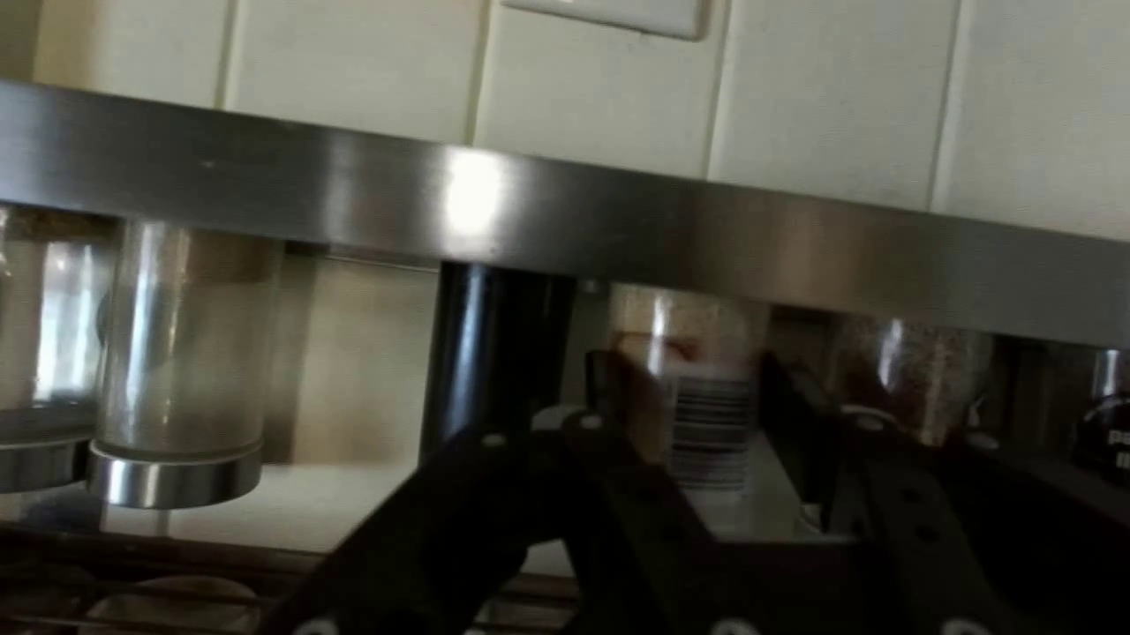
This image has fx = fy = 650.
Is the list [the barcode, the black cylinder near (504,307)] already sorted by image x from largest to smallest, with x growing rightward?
yes
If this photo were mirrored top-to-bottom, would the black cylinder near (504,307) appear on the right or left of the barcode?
left
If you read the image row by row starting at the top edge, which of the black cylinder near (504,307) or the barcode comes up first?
the black cylinder
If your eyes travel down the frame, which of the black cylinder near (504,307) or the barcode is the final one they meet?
the barcode
